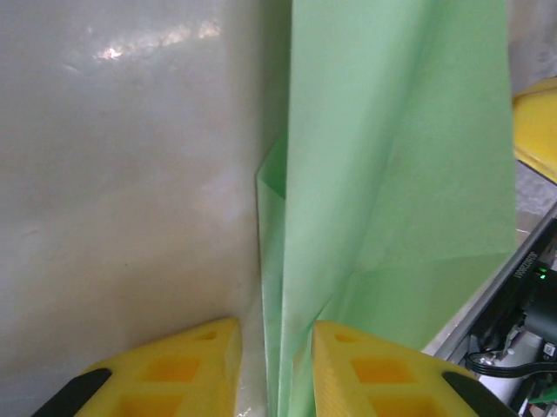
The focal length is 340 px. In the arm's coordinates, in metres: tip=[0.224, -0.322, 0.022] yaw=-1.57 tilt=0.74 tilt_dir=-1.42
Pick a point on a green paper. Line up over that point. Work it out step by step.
Green paper: at (385, 190)
Going straight down, the gripper lands at: (258, 323)
Gap right in the picture ≈ 0.056 m
Gap up in the picture ≈ 0.030 m
Picture right, in the arm's axes = (cos(yaw), sin(yaw)) = (cos(-1.57), sin(-1.57)) = (0.001, -1.000)
Picture up, in the arm's axes = (-sin(yaw), cos(yaw)) = (1.000, 0.001)
Move = gap right × picture right + gap up × picture up = 0.056 × (0.001, -1.000) + 0.030 × (1.000, 0.001) = (0.030, -0.056) m
Target = tip + move = (0.224, -0.322) + (0.030, -0.056) = (0.254, -0.378) m
Length of the move = √(0.030² + (-0.056)²) = 0.064 m
Already lined up (within 0.02 m)? 0.064 ≥ 0.02, so no
